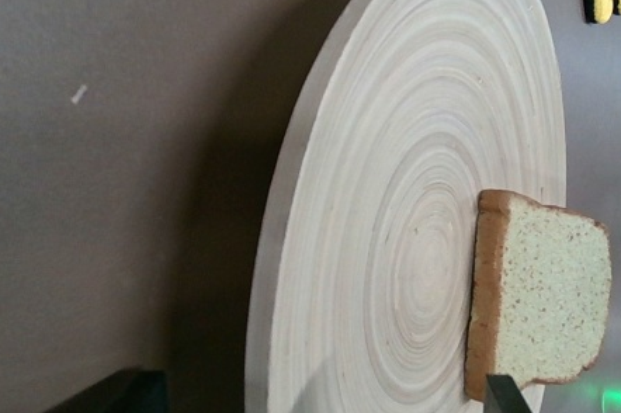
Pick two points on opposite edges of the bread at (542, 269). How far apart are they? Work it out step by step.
True span ≈ 10.7 cm
Edge pixels: (532, 384), (548, 205)
Span in pixels = √((548 − 532)² + (384 − 205)²) = 180 px
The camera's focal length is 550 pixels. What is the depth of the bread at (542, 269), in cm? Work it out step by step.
Depth = focal length × true span / span in pixels = 550 × 10.7 / 180 = 32.7 cm
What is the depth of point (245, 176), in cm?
18.3
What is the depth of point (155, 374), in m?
0.146
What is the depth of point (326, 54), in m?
0.146
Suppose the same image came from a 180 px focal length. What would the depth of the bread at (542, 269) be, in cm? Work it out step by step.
Depth = focal length × true span / span in pixels = 180 × 10.7 / 180 = 10.7 cm
